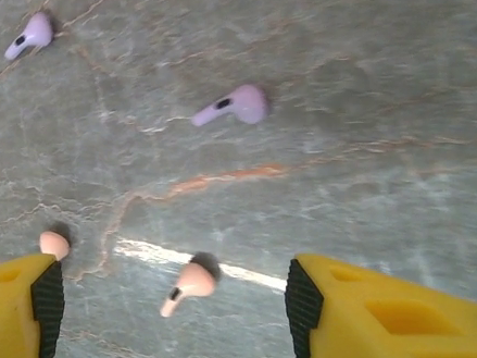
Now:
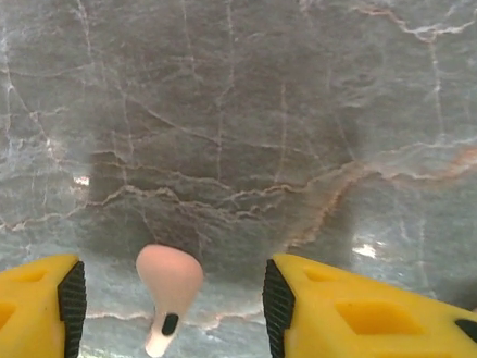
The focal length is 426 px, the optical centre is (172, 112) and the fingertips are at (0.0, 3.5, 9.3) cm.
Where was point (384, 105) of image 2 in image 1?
[137, 164]
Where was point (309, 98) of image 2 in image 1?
[108, 161]
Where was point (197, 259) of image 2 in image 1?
[68, 241]
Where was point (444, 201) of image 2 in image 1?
[168, 210]
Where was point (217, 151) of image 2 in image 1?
[75, 186]
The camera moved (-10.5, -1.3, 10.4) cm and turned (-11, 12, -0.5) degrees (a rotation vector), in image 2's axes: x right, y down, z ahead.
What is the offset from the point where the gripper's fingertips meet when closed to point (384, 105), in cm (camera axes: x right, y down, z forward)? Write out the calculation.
In image 1: (137, 164)
Lens distortion: small
Corrected for the turn = (137, 164) rotated by (11, -12, 0.5) degrees = (44, 81)
Shift in x = 44 - 384 = -340 px
Pixels from centre = 44 - 172 = -128 px
Depth = (focal length * move right - pixels from centre * move ahead) / shift = (426 * (-10.5) - (-128) * 10.4) / (-340) = (-4473 - (-1331.2)) / (-340) = -3141.8 / (-340) = 9.2 cm
Right of the camera = (x - centre x) * depth / focal length = (384 - 172) * 9.2 / 426 = 4.6 cm
Down from the camera = (y - centre y) * depth / focal length = (105 - 112) * 9.2 / 426 = -0.2 cm
Offset = (right, down, depth) - fingertips = (4.6, -0.2, 9.2) - (0.0, 3.5, 9.3) = (4.6, -3.7, -0.1) cm
Would closing now pinch that exact spot? no
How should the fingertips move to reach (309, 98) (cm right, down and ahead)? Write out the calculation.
In image 1: (108, 161)
Lens distortion: small
Corrected for the turn = (108, 161) rotated by (11, -12, 0.5) degrees = (12, 78)
Shift in x = 12 - 309 = -297 px
Pixels from centre = 12 - 172 = -160 px
Depth = (focal length * move right - pixels from centre * move ahead) / shift = (426 * (-10.5) - (-160) * 10.4) / (-297) = (-4473 - (-1664)) / (-297) = -2809 / (-297) = 9.5 cm
Right of the camera = (x - centre x) * depth / focal length = (309 - 172) * 9.5 / 426 = 3.1 cm
Down from the camera = (y - centre y) * depth / focal length = (98 - 112) * 9.5 / 426 = -0.3 cm
Offset = (right, down, depth) - fingertips = (3.1, -0.3, 9.5) - (0.0, 3.5, 9.3) = (3.1, -3.8, 0.2) cm
Would closing now pinch that exact spot? no
